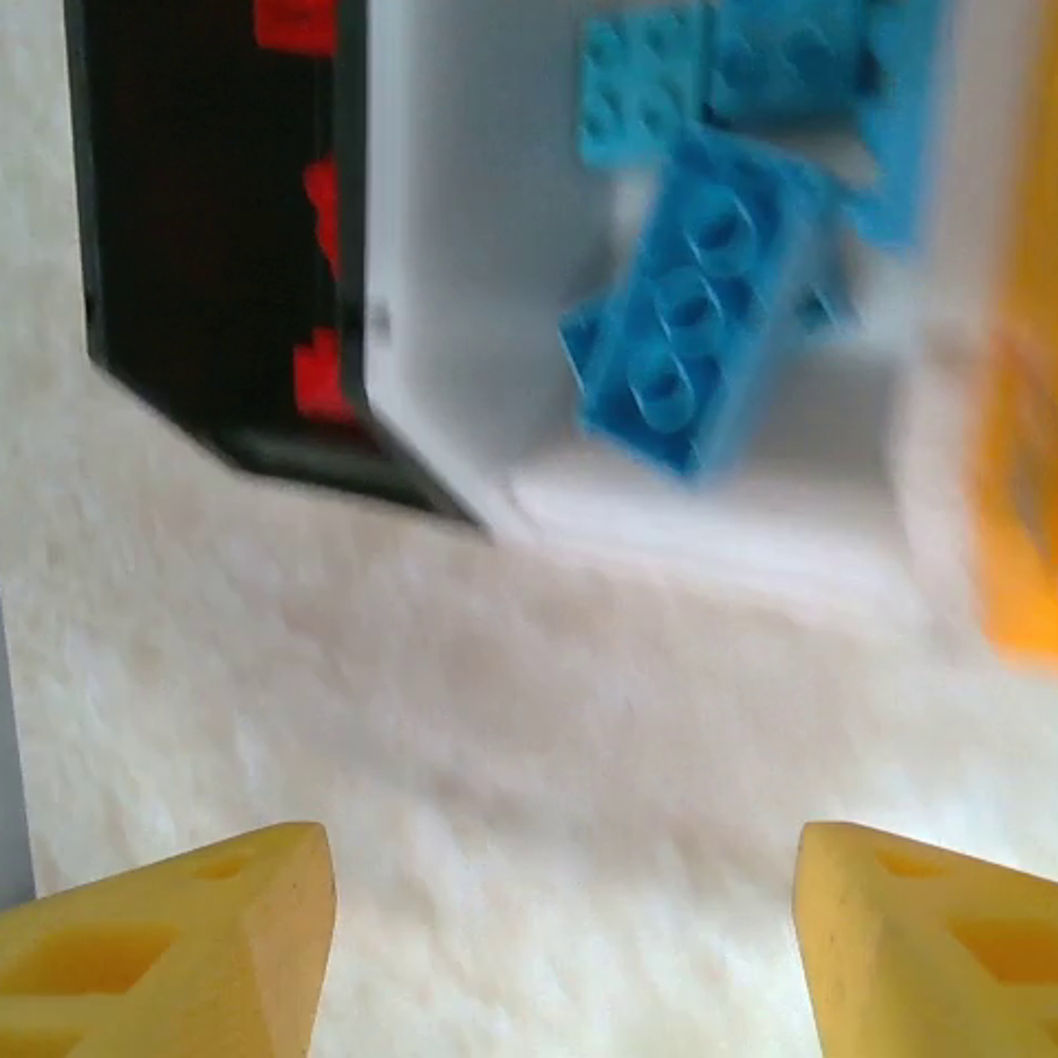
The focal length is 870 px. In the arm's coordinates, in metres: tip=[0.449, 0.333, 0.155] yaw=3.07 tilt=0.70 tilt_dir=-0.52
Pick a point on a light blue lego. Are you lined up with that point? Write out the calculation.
Light blue lego: at (642, 56)
Spot straight below the gripper: (877, 641)
Gap right in the image ≈ -0.061 m
Gap up in the image ≈ 0.126 m
Image right, in the arm's axes = (cos(yaw), sin(yaw)) = (cos(3.07), sin(3.07)) = (-0.997, 0.072)
Image up, in the arm's axes = (-sin(yaw), cos(yaw)) = (-0.072, -0.997)
Move = gap right · image right + gap up · image up = -0.061 · (-0.997, 0.072) + 0.126 · (-0.072, -0.997) = (0.052, -0.130) m
Goal = tip + move = (0.449, 0.333) + (0.052, -0.130) = (0.501, 0.203) m
Distance to move = √(0.052² + (-0.130)²) = 0.140 m
Lined up (within 0.02 m)? 0.140 ≥ 0.02, so no
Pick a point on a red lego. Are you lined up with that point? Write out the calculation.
Red lego: at (320, 397)
Spot straight below the gripper: (877, 641)
Gap right in the image ≈ -0.168 m
Gap up in the image ≈ 0.048 m
Image right, in the arm's axes = (cos(yaw), sin(yaw)) = (cos(3.07), sin(3.07)) = (-0.997, 0.072)
Image up, in the arm's axes = (-sin(yaw), cos(yaw)) = (-0.072, -0.997)
Move = gap right · image right + gap up · image up = -0.168 · (-0.997, 0.072) + 0.048 · (-0.072, -0.997) = (0.164, -0.060) m
Goal = tip + move = (0.449, 0.333) + (0.164, -0.060) = (0.613, 0.273) m
Distance to move = √(0.164² + (-0.060)²) = 0.175 m
Lined up (within 0.02 m)? 0.175 ≥ 0.02, so no
